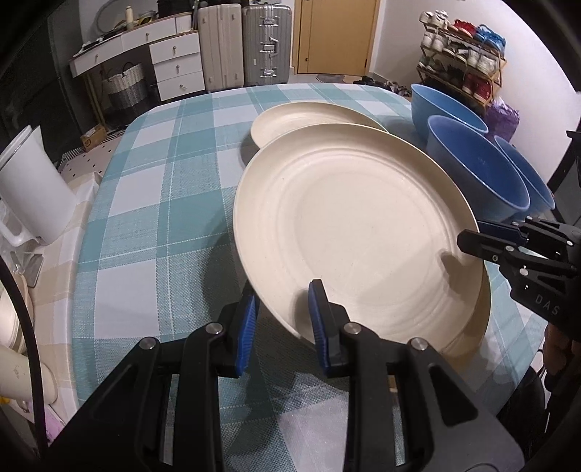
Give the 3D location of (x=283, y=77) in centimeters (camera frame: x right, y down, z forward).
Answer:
(-0.7, -138.6, 174.1)

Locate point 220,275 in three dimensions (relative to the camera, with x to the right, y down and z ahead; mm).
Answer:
(-66, 51, 219)

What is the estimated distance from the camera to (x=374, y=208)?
18.0 cm

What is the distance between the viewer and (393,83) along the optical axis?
2.08 m

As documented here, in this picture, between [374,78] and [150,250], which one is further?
[374,78]

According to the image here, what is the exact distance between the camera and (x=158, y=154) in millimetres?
348

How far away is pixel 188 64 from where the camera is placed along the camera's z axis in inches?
55.19

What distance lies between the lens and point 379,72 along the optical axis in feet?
8.22

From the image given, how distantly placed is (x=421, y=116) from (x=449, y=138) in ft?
0.32

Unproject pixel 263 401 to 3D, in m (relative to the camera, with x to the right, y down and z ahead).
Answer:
(-0.018, 0.151, 0.146)

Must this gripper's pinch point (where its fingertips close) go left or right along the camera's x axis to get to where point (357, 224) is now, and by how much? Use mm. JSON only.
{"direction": "right", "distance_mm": 59}

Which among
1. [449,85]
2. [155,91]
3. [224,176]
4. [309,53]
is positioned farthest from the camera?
[309,53]

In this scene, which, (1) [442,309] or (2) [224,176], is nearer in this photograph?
(1) [442,309]

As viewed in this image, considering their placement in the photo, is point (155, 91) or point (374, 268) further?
point (155, 91)

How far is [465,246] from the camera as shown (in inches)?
5.12

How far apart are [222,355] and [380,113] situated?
1.978 ft

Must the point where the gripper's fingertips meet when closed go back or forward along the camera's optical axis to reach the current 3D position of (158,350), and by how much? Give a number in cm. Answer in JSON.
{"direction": "back", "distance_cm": 7.1}

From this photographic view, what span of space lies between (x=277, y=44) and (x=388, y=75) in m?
1.88

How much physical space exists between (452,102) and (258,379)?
68.2 centimetres

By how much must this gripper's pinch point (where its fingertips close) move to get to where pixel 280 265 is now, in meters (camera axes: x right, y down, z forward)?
(-0.002, -0.009, 0.014)

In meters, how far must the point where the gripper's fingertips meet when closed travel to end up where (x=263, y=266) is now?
0.02

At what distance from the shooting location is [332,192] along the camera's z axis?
182 mm

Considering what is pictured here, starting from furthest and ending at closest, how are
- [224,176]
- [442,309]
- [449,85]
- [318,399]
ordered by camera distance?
[449,85] → [224,176] → [318,399] → [442,309]

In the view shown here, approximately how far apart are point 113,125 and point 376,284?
8.559 ft

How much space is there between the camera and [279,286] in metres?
0.13

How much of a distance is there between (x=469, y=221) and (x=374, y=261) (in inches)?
4.13

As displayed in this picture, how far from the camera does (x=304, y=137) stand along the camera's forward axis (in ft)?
0.63
